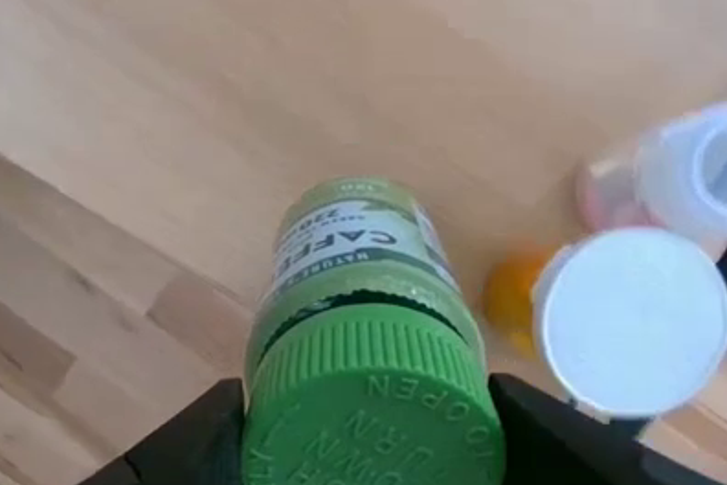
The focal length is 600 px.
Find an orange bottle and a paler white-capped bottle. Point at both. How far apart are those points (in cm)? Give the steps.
Orange bottle: pixel (630, 318), depth ~ 13.9 cm
Paler white-capped bottle: pixel (715, 168), depth ~ 14.3 cm
Difference across the image ~ 4.3 cm
Depth difference = 14.3 - 13.9 = 0.4 cm
Straight-line distance = sqrt(difference across the image**2 + depth difference**2) = sqrt(4.3**2 + 0.4**2) = 4.3 cm
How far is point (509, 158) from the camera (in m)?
0.202
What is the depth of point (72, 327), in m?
0.355
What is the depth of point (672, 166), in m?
0.148
